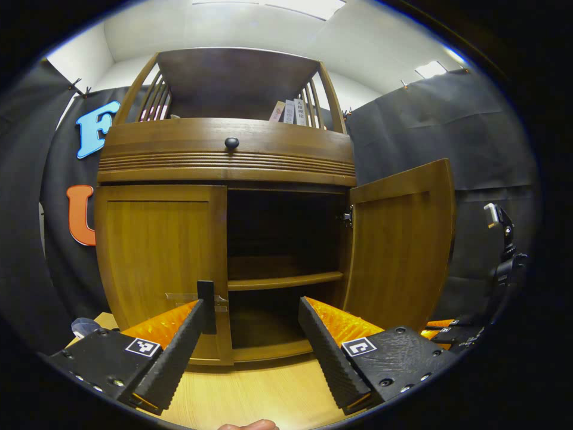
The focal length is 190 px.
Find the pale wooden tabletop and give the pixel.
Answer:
(252, 394)

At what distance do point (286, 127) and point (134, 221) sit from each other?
353 millimetres

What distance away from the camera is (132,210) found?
0.247 metres

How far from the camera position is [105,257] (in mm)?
222

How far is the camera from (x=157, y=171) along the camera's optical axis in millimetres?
256

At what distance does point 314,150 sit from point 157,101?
1.863 feet

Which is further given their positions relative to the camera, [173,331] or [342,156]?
[342,156]

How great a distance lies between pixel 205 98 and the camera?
0.589 metres

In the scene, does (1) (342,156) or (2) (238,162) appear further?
(1) (342,156)

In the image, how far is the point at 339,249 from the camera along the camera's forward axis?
0.425 metres

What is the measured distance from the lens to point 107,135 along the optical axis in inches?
8.62

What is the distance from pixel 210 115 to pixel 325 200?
596 millimetres

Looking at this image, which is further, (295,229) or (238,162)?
(295,229)

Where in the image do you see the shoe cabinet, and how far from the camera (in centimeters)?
[227, 158], 30.4 centimeters

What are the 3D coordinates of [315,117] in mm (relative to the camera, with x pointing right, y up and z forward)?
(106, 359, 550)

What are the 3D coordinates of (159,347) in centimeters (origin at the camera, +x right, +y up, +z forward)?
(-5.7, -7.3, 5.4)

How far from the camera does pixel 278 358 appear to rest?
1.151ft

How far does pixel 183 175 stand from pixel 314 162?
0.246 metres

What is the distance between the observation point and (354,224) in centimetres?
36.9
